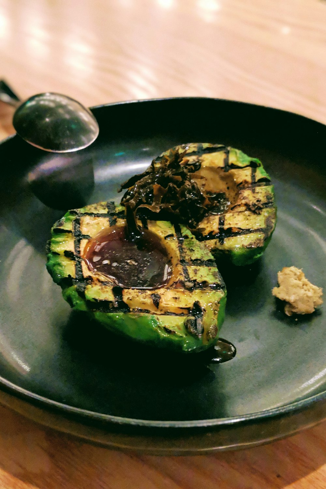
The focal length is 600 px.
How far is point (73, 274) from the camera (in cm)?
29.6
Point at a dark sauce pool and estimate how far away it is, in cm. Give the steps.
Location: (130, 258)
Endpoints: (87, 247), (171, 271)
Size in pixels = √((171 − 87)² + (271 − 247)²) = 87 px
Actual size ≈ 4.5 cm
Depth = focal length × actual size / size in pixels = 600 × 4.5 / 87 = 31.0 cm
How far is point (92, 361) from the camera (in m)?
0.296
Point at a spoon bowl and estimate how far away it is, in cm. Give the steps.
Location: (55, 123)
Endpoints: (13, 115), (97, 132)
Size in pixels = √((97 − 13)² + (132 − 115)²) = 86 px
Actual size ≈ 5.2 cm
Depth = focal length × actual size / size in pixels = 600 × 5.2 / 86 = 36.3 cm
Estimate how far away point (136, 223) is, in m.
0.322
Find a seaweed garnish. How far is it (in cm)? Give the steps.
Location: (170, 191)
Endpoints: (120, 188), (226, 196)
Size in pixels = √((226 − 120)² + (196 − 188)²) = 106 px
Actual size ≈ 6.0 cm
Depth = focal length × actual size / size in pixels = 600 × 6.0 / 106 = 34.0 cm
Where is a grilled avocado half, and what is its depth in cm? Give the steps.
Location: (140, 307)
Endpoints: (51, 238), (222, 322)
Size in pixels = √((222 − 51)² + (322 − 238)²) = 191 px
Actual size ≈ 9.2 cm
Depth = focal length × actual size / size in pixels = 600 × 9.2 / 191 = 28.9 cm
